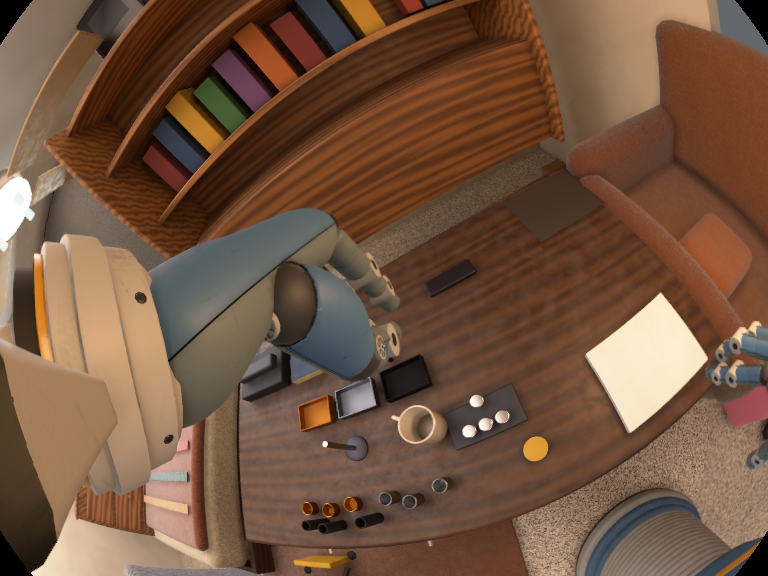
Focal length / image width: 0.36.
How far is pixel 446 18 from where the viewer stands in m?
0.80

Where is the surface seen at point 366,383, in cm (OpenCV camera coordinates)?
(-5.2, 28.2, 77.4)

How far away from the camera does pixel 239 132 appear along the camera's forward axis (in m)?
0.78

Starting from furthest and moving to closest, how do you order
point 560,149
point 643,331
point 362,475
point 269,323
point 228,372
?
point 560,149 → point 362,475 → point 643,331 → point 269,323 → point 228,372

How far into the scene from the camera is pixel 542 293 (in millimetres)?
648

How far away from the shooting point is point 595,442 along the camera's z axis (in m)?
0.39

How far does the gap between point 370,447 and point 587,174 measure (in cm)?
111.8

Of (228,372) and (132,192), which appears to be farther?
(132,192)

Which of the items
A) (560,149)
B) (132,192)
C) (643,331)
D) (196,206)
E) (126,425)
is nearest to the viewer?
(126,425)

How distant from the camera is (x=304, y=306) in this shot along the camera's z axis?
11.2 centimetres

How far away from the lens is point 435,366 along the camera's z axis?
2.305 feet

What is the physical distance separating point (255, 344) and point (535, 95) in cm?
127.4

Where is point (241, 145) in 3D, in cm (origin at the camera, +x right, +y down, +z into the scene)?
(-68.6, -68.6, 107.1)

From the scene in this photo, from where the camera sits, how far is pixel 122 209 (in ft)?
2.38

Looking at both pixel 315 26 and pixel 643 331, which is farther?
pixel 315 26

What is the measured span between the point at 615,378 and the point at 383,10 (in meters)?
1.52

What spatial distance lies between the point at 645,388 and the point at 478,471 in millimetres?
424

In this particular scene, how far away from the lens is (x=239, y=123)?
0.84 meters

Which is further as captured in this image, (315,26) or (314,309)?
(315,26)

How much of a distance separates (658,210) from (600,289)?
1.951ft

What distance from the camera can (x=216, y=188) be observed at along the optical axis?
1183mm

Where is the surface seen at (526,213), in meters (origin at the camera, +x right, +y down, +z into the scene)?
(0.470, -0.246, 0.797)

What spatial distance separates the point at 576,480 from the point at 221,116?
156.3cm
